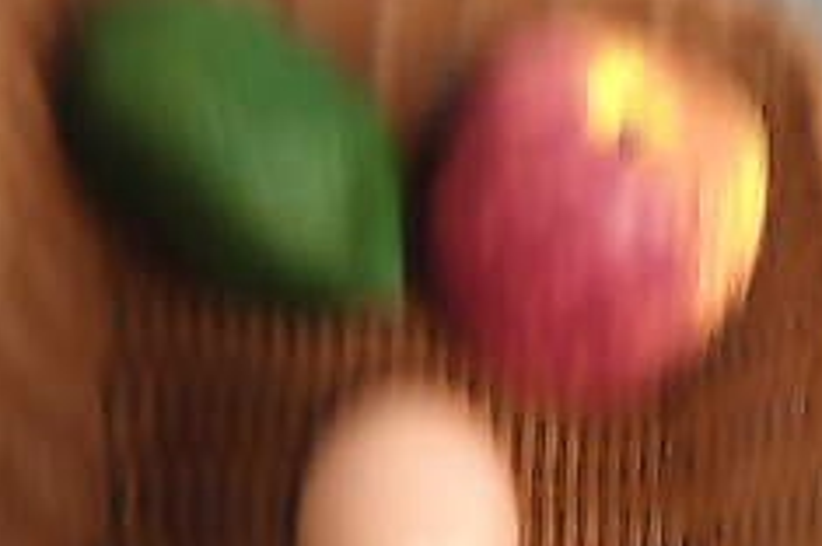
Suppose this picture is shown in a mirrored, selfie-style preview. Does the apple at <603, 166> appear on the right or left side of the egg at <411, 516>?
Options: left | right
left
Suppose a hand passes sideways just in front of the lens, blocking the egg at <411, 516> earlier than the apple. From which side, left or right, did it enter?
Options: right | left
left
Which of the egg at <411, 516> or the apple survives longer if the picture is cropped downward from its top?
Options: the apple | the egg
the egg
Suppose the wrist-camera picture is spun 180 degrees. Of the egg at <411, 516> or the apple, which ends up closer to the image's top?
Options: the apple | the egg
the egg
